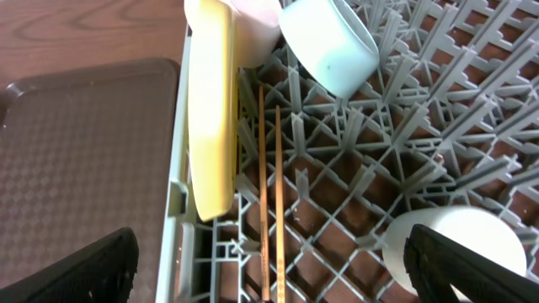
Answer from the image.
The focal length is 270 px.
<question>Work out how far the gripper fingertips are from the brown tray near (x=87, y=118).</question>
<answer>It's 0.405m.</answer>
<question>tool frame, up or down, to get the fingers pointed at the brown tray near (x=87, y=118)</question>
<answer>Shift down.</answer>
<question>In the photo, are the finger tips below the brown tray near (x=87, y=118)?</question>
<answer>Yes.</answer>
